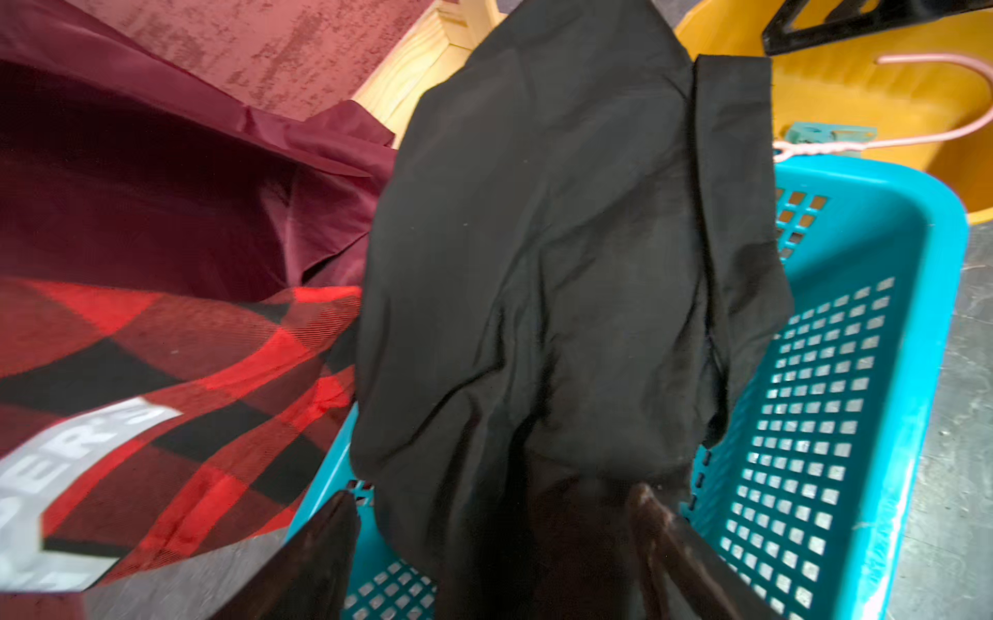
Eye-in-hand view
Query: How far back from the lens is the teal basket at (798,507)?
Result: 17.3 cm
Query: how much do we shift the wrist sideways to center the fingers on the teal basket
Result: right 15.2 cm
Query: Relative to my gripper, is the plaid shirt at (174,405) on the left or the right?
Result: left
